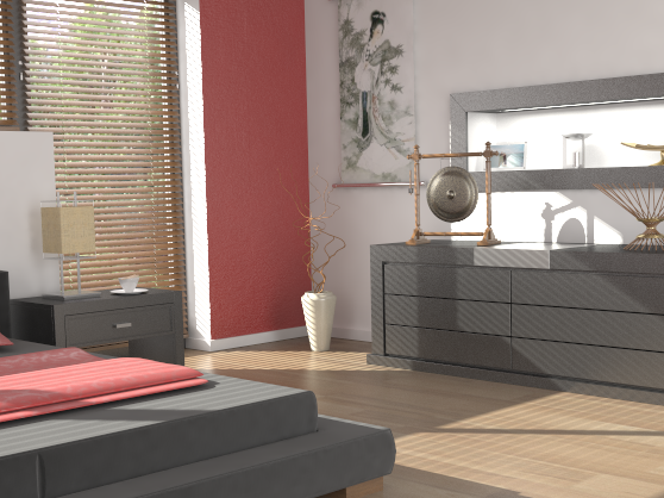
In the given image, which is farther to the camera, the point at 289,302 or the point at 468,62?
the point at 289,302

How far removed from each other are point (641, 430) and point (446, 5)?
2674 mm

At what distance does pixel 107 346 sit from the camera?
5.60 meters

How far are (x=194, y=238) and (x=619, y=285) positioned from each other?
252 cm

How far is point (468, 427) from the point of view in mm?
3939

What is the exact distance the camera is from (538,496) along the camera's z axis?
306 cm

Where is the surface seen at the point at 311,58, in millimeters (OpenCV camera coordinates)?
(-126, -1131, 6337)

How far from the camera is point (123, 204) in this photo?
5.67 meters

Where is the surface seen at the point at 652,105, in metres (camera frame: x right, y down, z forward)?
(1.53, -0.68, 5.09)

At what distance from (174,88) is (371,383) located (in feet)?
6.95

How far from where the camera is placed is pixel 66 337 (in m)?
4.61

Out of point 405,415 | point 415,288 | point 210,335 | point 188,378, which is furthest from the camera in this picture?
point 210,335

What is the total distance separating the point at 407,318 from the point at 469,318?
0.38 m

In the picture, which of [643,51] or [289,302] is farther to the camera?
[289,302]

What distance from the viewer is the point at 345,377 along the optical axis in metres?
5.01

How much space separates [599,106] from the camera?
17.4 ft

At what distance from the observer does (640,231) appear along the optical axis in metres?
4.90

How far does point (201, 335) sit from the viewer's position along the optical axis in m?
5.95

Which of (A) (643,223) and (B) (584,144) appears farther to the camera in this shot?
(B) (584,144)

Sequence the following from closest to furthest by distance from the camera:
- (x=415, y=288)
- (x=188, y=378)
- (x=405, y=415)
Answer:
(x=188, y=378)
(x=405, y=415)
(x=415, y=288)

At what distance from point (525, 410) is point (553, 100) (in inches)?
66.5

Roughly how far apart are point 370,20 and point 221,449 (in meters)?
3.63

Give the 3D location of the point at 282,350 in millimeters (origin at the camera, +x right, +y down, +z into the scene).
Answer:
(-275, 567, 5853)
